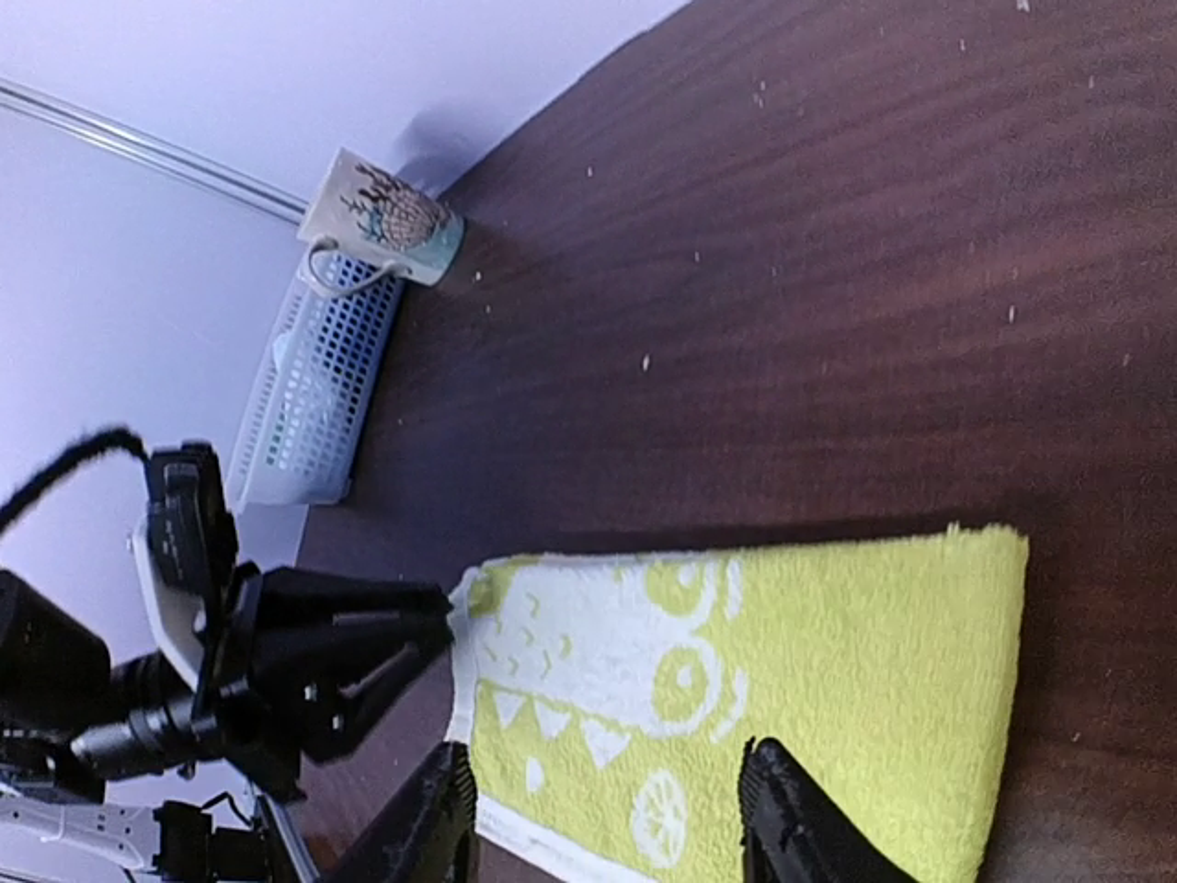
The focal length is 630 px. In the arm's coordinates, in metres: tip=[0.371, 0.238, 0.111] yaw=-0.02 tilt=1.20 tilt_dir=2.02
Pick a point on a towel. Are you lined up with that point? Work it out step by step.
Towel: at (618, 679)
Spot straight below the gripper: (852, 759)
Error right in the image ~ -0.083 m
Error up in the image ~ 0.037 m
Image right, in the arm's axes = (cos(yaw), sin(yaw)) = (cos(-0.02), sin(-0.02)) = (1.000, -0.020)
Image up, in the arm's axes = (-sin(yaw), cos(yaw)) = (0.020, 1.000)
Move = error right * image right + error up * image up = -0.083 * (1.000, -0.020) + 0.037 * (0.020, 1.000) = (-0.082, 0.039) m
Target = tip + move = (0.371, 0.238) + (-0.082, 0.039) = (0.289, 0.277) m
Distance to move = sqrt((-0.082)**2 + 0.039**2) = 0.091 m
Lined up (within 0.02 m)? 0.091 >= 0.02, so no
